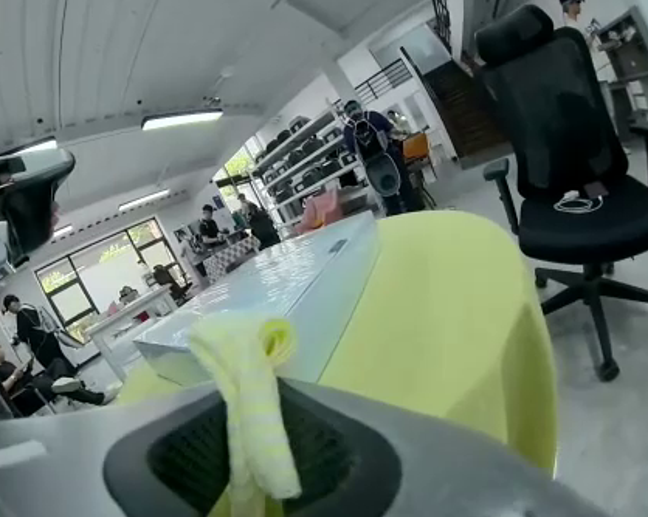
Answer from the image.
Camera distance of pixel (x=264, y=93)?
Its depth is about 3.382 metres.
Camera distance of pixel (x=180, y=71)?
Its depth is about 1.880 metres.
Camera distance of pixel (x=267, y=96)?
Its depth is about 3.547 metres.
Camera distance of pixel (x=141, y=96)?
Its depth is about 1.814 metres.
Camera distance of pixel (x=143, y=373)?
Its depth is about 0.251 metres.
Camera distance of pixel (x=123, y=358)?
Its depth is about 0.936 metres.
